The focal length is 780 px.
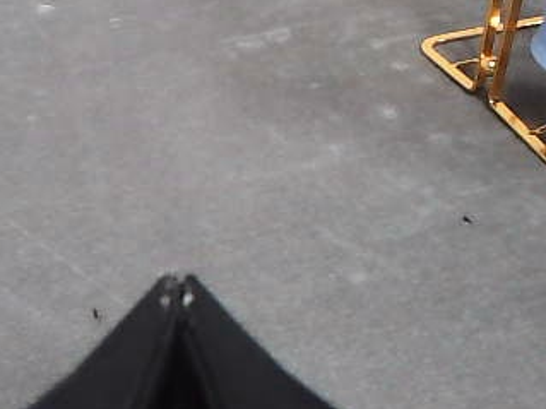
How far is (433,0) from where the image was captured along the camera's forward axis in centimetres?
46.4

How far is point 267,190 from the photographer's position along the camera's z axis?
1.074ft

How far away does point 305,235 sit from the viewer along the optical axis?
1.008ft

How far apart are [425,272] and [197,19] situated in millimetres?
227

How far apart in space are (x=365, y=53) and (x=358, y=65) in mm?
13

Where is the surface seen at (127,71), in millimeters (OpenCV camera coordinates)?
(-77, -71, 403)

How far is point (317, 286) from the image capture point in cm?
28.7

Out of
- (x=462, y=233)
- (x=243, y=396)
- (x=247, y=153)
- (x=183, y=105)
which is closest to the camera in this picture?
(x=243, y=396)

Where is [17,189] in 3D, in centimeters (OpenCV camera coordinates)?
(-11.0, -0.6, 32.6)

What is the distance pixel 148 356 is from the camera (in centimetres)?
9.9

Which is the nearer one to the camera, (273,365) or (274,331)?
(273,365)

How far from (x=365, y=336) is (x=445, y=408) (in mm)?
34

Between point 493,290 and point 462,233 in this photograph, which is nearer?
point 493,290

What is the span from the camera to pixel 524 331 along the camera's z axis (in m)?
0.273

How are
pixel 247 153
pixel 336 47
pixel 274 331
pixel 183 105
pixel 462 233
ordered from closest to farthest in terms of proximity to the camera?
pixel 274 331 < pixel 462 233 < pixel 247 153 < pixel 183 105 < pixel 336 47

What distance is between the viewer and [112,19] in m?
0.449

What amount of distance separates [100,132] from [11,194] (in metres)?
0.056

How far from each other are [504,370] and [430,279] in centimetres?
4.2

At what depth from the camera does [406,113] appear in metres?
0.372

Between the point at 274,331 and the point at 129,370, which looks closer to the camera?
the point at 129,370

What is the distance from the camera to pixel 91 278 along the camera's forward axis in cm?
28.7

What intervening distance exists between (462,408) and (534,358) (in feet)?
0.107

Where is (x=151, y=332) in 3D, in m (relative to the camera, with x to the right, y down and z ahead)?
(-0.017, 0.018, 0.106)
